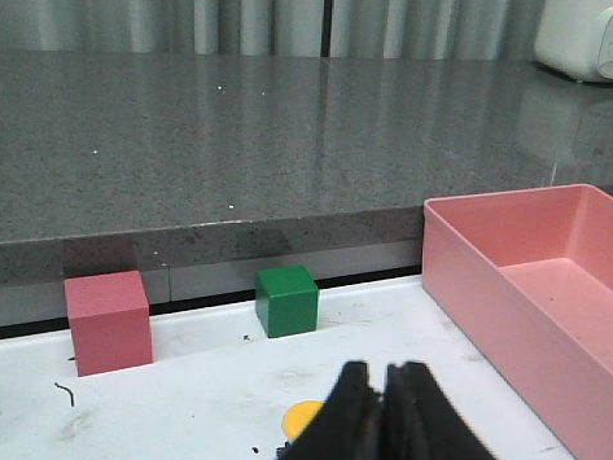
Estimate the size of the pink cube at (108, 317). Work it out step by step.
Physical span ≈ 8.1 cm
Opposite edges: (103, 275), (116, 369)
Span in the image = √((116 − 103)² + (369 − 275)²) = 95 px
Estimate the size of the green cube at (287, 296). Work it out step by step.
Physical span ≈ 6.7 cm
Opposite edges: (287, 266), (287, 334)
Span in the image = 334 − 266 = 68 px
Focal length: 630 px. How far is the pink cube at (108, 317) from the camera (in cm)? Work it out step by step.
Depth = focal length × physical span / span in the image = 630 × 8.1 / 95 = 53.7 cm
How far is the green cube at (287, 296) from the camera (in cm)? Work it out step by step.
Depth = focal length × physical span / span in the image = 630 × 6.7 / 68 = 62.1 cm
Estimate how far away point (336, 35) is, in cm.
123.0
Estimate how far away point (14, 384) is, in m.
0.516
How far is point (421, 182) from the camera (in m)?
0.737
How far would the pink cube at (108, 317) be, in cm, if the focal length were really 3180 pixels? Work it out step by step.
Depth = focal length × physical span / span in the image = 3180 × 8.1 / 95 = 271.1 cm
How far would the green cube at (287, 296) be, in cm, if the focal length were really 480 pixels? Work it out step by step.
Depth = focal length × physical span / span in the image = 480 × 6.7 / 68 = 47.3 cm
